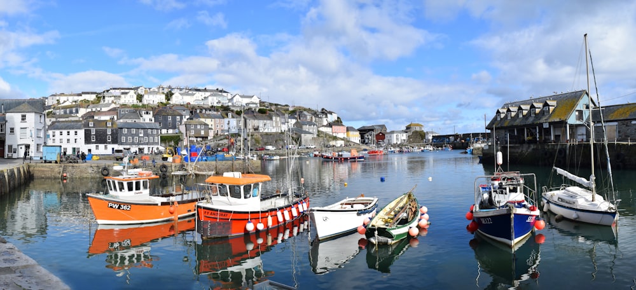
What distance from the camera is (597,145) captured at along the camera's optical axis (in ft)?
166

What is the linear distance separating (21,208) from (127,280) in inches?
857

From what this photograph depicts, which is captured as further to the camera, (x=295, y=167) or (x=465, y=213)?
(x=295, y=167)

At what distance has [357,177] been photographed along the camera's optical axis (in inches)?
2203

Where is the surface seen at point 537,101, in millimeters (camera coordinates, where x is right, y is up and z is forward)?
(36461, 7229, 68250)

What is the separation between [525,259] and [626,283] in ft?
11.9

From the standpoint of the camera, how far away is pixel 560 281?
14438 millimetres

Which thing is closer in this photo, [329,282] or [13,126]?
[329,282]

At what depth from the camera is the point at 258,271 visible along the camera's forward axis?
16.6 m

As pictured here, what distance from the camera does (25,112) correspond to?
59.2m

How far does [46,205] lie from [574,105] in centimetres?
6414

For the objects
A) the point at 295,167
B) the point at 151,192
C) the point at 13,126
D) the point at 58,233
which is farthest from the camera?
the point at 295,167

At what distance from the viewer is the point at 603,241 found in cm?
1916

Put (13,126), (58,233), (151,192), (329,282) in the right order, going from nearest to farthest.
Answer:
1. (329,282)
2. (58,233)
3. (151,192)
4. (13,126)

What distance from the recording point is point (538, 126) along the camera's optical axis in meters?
63.2

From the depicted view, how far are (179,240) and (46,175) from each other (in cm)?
4016

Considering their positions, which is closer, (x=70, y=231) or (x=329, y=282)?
(x=329, y=282)

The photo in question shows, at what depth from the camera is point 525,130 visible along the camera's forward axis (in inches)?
2579

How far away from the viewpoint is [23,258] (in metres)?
15.4

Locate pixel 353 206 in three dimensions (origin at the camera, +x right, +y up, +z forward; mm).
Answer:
(2125, -3695, 24766)

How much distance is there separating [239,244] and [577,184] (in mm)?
35472

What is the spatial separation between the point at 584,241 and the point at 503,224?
14.8ft

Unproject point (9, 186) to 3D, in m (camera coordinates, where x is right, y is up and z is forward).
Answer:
(-29.51, -3.98, 39.31)
